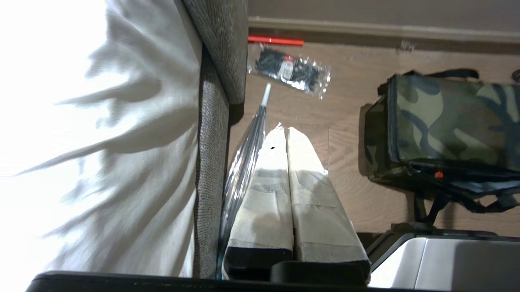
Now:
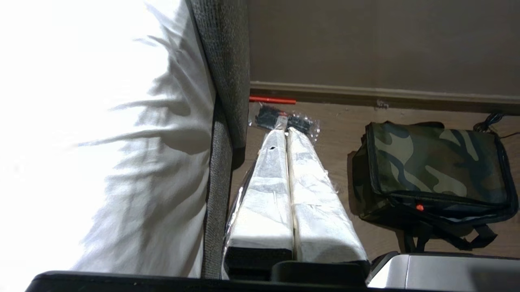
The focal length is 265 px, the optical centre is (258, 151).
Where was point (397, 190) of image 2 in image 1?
[418, 158]
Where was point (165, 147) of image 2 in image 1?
[118, 158]
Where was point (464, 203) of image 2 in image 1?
[492, 171]
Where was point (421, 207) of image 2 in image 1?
[441, 174]
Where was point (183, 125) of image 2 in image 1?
[147, 116]
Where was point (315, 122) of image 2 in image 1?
[326, 68]
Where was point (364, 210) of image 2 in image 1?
[374, 173]
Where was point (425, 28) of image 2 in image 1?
out of view
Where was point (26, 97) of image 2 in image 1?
out of view
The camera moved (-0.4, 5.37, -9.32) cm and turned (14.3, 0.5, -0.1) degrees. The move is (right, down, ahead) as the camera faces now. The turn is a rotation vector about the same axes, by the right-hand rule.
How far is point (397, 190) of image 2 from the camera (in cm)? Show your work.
Same point in image 1: (418, 158)
Lens distortion: small
With the camera's turn undone = (418, 158) rotated by (-14.3, -0.5, 0.1) degrees = (421, 226)
Disparity in y = 226 - 190 = 36 px
Pixels from centre = 226 - 151 = 75 px
Depth = (focal length · move down - pixels from centre · move ahead) / disparity = (265 · 5.37 - 75 · (-9.32)) / 36 = (1423.05 - (-699)) / 36 = 2122.05 / 36 = 58.9 cm
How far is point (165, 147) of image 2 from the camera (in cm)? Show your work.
Same point in image 1: (118, 158)
Lens distortion: small
With the camera's turn undone = (118, 158) rotated by (-14.3, -0.5, 0.1) degrees = (109, 226)
Disparity in y = 226 - 147 = 79 px
Pixels from centre = 226 - 151 = 75 px
Depth = (focal length · move down - pixels from centre · move ahead) / disparity = (265 · 5.37 - 75 · (-9.32)) / 79 = (1423.05 - (-699)) / 79 = 2122.05 / 79 = 26.9 cm
